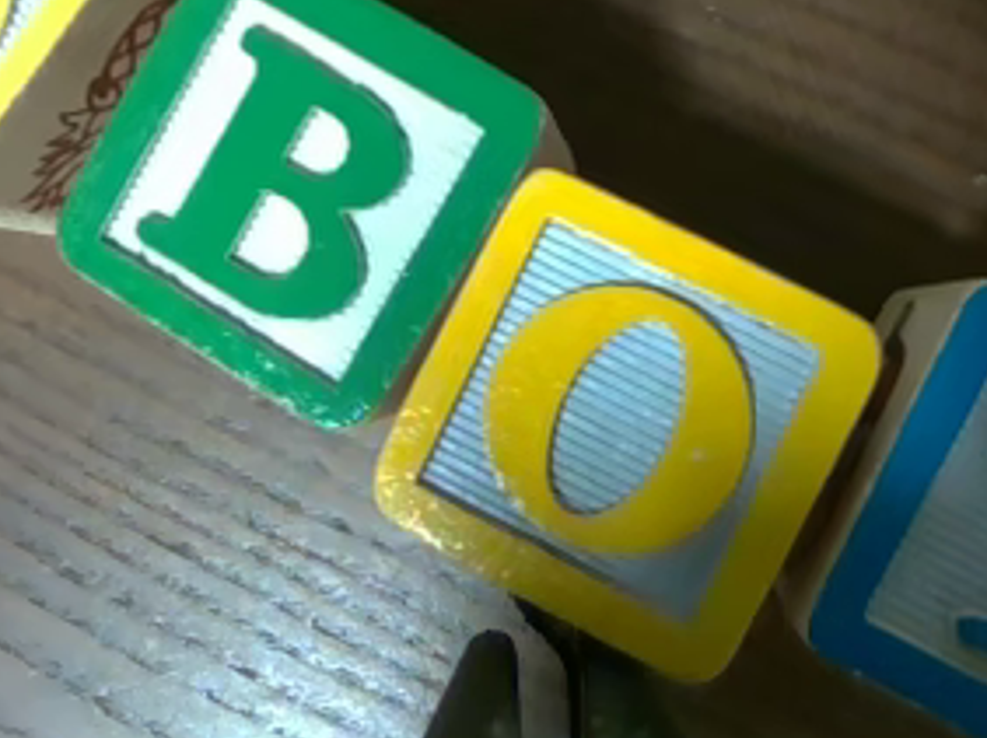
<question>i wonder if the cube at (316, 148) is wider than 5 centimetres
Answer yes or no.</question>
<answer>No</answer>
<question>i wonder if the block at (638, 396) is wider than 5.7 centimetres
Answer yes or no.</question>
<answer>No</answer>
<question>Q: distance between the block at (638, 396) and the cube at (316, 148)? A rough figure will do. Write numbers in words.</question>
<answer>Three centimetres</answer>
